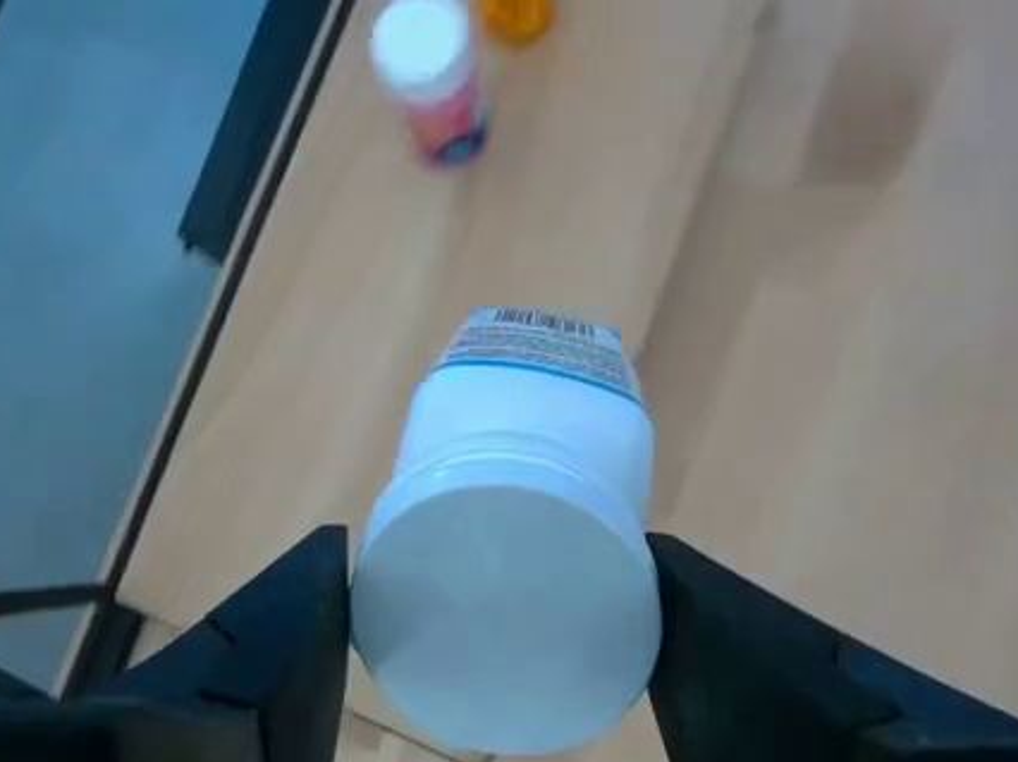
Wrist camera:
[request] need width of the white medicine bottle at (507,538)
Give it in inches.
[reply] About 1.3 inches across.
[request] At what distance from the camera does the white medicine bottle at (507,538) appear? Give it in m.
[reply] It's roughly 0.091 metres from the lens.
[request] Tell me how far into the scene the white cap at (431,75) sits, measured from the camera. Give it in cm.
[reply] The camera is 31.0 centimetres from the white cap at (431,75).
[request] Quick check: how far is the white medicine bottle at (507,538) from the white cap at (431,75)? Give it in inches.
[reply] Just about 10.6 inches.
